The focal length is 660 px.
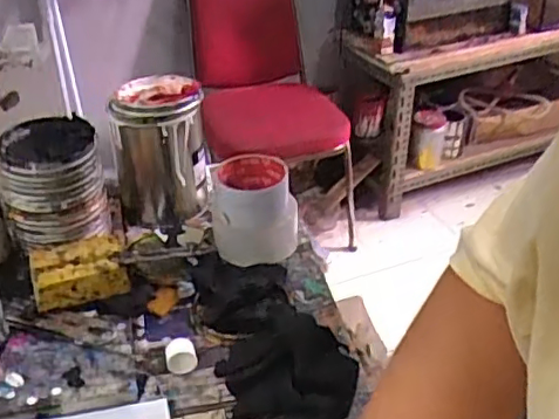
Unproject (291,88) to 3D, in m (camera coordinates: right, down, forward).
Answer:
(0.037, -0.381, 2.078)

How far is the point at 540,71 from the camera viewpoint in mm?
2681

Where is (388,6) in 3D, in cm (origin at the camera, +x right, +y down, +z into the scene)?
(32.6, -60.8, 198.9)

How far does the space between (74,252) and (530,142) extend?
2163 mm

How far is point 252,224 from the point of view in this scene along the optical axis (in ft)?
2.375

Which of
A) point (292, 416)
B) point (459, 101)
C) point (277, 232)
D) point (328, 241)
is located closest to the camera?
point (292, 416)

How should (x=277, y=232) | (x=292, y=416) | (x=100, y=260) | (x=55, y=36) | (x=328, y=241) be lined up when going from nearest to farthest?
(x=292, y=416), (x=100, y=260), (x=277, y=232), (x=55, y=36), (x=328, y=241)

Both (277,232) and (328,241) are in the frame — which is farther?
(328,241)

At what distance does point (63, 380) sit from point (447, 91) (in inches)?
80.46

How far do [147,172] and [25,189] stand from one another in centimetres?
15.5

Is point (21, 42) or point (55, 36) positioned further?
point (55, 36)

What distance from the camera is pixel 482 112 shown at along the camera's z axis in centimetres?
246.8

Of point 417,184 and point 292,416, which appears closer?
point 292,416

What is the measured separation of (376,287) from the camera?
202.2cm

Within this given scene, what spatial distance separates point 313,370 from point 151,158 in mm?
329

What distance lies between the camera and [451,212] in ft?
7.765

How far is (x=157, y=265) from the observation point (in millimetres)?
684

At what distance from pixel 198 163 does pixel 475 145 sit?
1796 millimetres

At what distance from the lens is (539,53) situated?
7.546 feet

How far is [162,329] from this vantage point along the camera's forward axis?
65.1 cm

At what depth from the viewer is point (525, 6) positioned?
2168mm

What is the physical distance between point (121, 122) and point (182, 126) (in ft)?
0.223

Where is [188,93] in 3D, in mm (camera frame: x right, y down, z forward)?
(-105, -134, 755)
